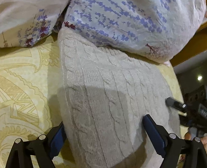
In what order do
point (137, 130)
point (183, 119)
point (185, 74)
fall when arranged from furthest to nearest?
point (185, 74)
point (183, 119)
point (137, 130)

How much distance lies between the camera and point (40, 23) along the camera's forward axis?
0.286 ft

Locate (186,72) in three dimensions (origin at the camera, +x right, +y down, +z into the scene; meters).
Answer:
(2.407, -0.396, 2.120)

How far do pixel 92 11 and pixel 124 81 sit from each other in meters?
0.097

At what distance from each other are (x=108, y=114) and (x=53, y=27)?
0.151 meters

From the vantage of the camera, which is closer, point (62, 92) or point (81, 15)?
point (62, 92)

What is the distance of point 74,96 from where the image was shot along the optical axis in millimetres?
81

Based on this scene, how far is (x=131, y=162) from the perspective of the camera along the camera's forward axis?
77mm

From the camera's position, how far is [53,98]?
107 millimetres

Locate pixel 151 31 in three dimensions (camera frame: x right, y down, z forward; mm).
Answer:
(82, -93, 139)

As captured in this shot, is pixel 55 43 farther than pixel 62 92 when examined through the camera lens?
Yes

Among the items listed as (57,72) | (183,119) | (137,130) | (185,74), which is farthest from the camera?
(185,74)

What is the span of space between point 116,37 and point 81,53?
2.57 inches

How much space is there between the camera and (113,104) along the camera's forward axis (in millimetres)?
95

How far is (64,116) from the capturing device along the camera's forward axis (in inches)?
3.03

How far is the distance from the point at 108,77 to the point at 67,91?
0.047m

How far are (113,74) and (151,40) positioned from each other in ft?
0.387

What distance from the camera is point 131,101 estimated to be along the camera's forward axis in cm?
11.0

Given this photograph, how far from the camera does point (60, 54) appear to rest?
0.094 meters

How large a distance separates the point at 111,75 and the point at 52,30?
0.402 feet

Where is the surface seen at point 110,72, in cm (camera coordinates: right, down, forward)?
(0.8, -1.3, 11.3)

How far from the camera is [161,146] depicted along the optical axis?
0.061 meters

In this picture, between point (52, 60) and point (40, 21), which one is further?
point (52, 60)
